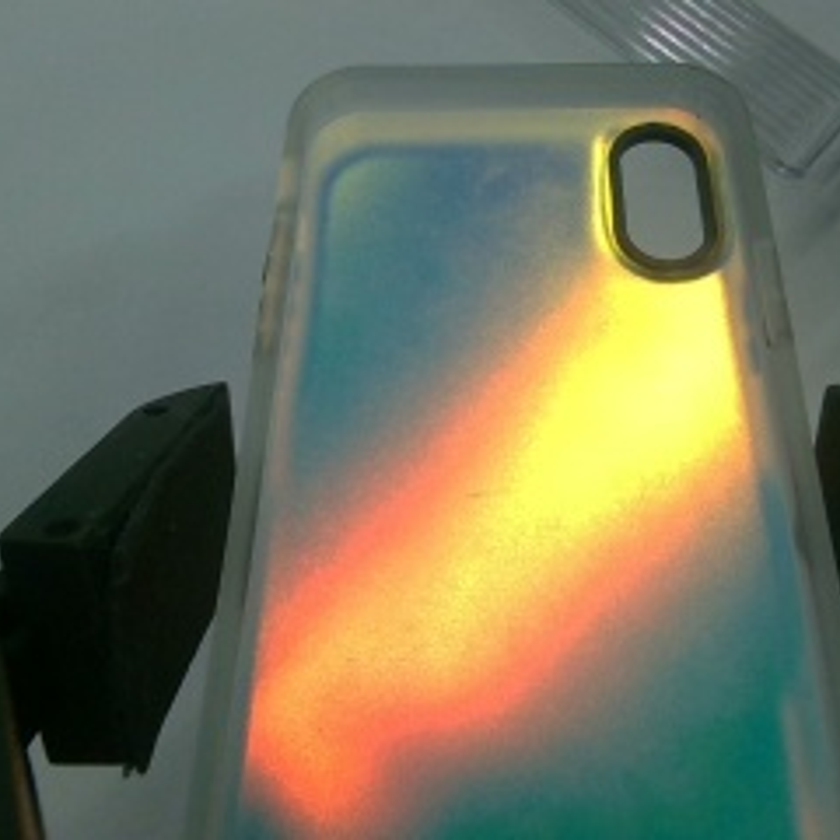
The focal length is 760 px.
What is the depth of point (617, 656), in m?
0.079
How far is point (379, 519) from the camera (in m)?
0.086
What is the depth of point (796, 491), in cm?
8.5
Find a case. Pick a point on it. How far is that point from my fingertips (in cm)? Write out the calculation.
Where the fingertips would meet: at (512, 433), depth: about 11.2 cm
Case: at (526, 505), depth: about 8.6 cm
Ahead = object depth - fingertip depth = 8.6 - 11.2 = -2.6 cm
Right of the fingertips: about -0.1 cm
Down from the fingertips: about 0.8 cm
Distance = sqrt(ahead^2 + right^2 + down^2) = sqrt((-2.6)^2 + (-0.1)^2 + 0.8^2) = 2.7 cm
